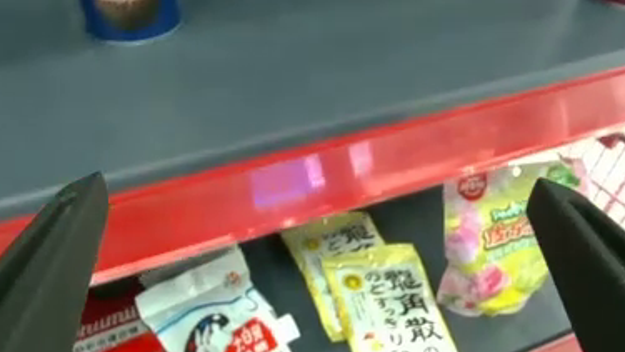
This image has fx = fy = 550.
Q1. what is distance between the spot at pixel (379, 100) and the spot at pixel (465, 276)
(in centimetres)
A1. 40.8

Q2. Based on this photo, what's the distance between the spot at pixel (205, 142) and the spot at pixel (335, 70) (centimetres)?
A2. 10.0

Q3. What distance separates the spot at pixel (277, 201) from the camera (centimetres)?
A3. 28.1

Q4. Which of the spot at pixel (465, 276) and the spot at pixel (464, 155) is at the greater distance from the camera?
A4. spot at pixel (465, 276)

